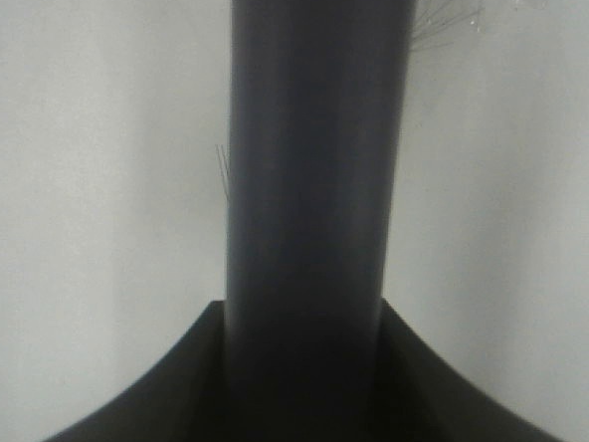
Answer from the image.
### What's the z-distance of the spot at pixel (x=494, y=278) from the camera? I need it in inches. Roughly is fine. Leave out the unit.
9

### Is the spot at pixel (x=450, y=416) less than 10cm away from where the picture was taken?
Yes

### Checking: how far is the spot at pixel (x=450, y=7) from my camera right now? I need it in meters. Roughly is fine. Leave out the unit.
0.19

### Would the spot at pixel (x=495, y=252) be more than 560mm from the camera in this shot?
No

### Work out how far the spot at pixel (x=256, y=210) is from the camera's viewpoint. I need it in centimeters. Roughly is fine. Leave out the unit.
9

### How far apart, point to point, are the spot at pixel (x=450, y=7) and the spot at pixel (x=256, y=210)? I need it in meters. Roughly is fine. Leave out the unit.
0.15

